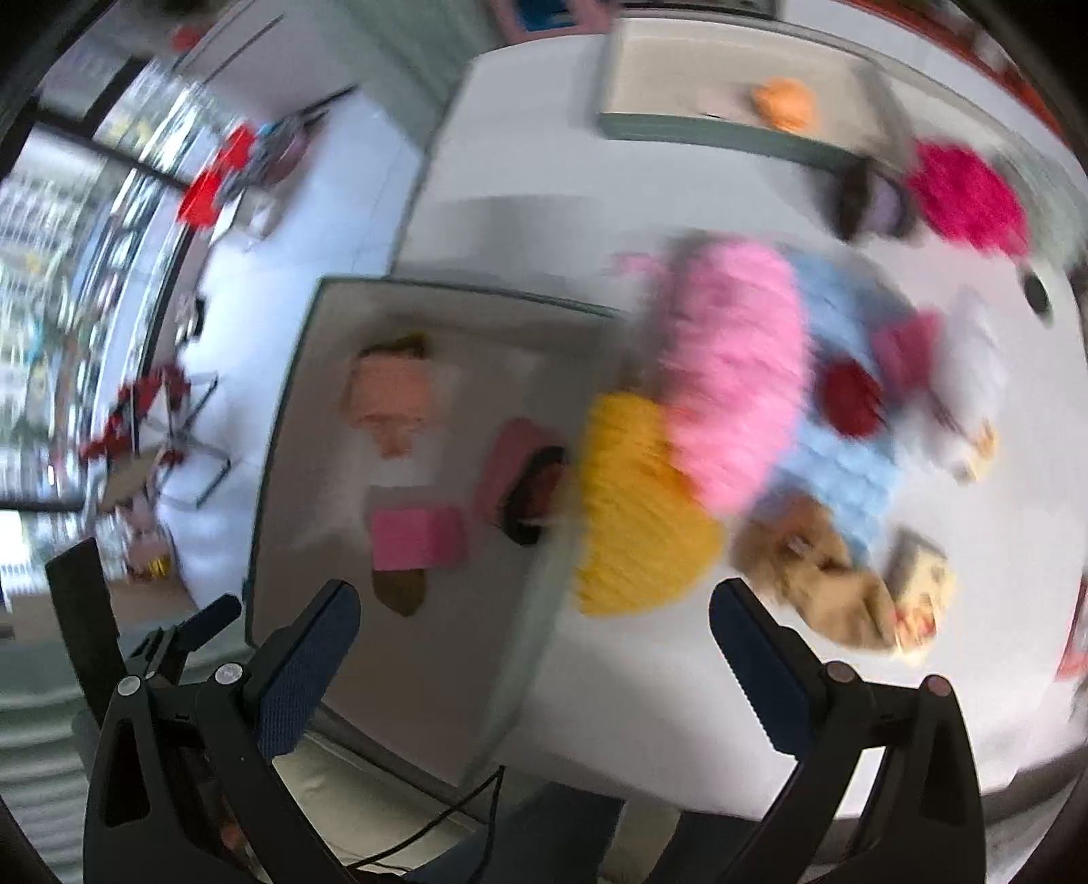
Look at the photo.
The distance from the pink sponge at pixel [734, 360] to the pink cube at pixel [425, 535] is 0.23 metres.
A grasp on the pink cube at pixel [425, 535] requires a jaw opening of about 0.04 metres.
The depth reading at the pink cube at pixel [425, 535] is 0.29 metres.
